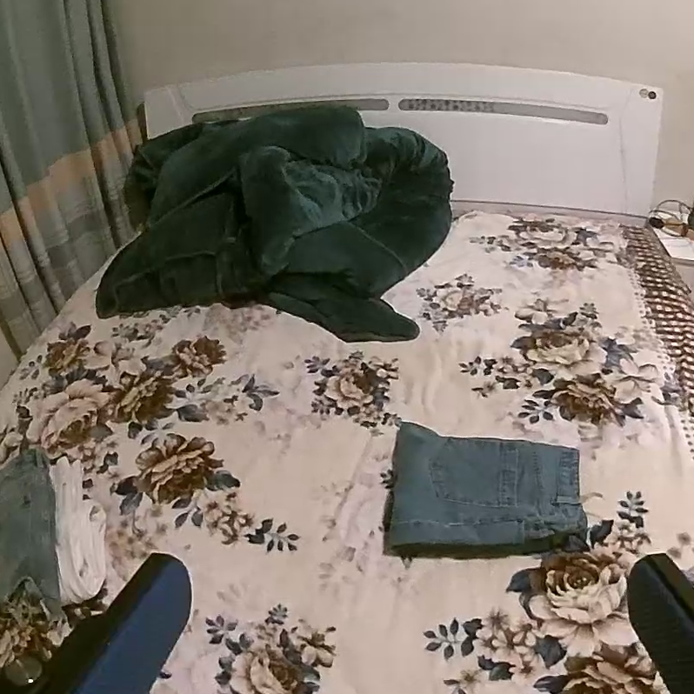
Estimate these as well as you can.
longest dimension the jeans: Maybe 0.316 metres.
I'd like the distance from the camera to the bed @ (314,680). Looks like 0.631 metres.
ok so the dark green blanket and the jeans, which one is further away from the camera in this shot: The dark green blanket is further.
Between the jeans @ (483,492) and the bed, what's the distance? Around 0.392 metres.
